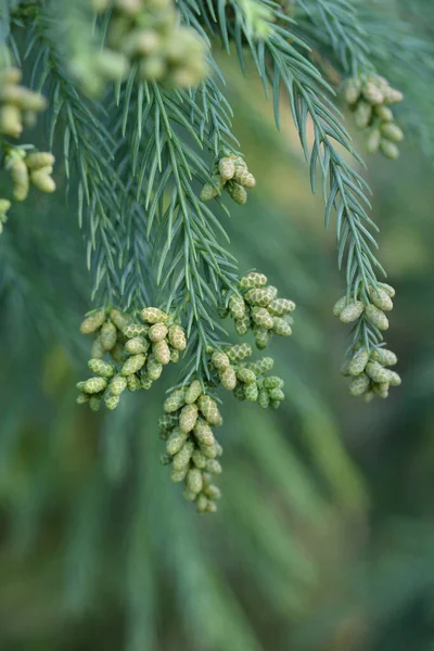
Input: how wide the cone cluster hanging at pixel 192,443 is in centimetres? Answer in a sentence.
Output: To fit around the cone cluster hanging at pixel 192,443, the fingers should spread 1.0 centimeters.
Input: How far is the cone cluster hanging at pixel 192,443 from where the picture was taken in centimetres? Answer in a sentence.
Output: The depth of the cone cluster hanging at pixel 192,443 is 19.6 centimeters.
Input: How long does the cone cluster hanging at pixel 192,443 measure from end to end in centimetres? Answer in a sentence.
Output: Lengthwise, the cone cluster hanging at pixel 192,443 comes in at around 2.5 centimeters.
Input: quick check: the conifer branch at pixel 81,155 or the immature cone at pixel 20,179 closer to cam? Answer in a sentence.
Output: In this photo, of the conifer branch at pixel 81,155 and the immature cone at pixel 20,179, the one closer to the camera is the immature cone.
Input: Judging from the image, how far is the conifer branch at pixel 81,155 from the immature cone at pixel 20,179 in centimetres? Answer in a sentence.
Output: The real-world distance between the conifer branch at pixel 81,155 and the immature cone at pixel 20,179 is approximately 3.3 centimeters.
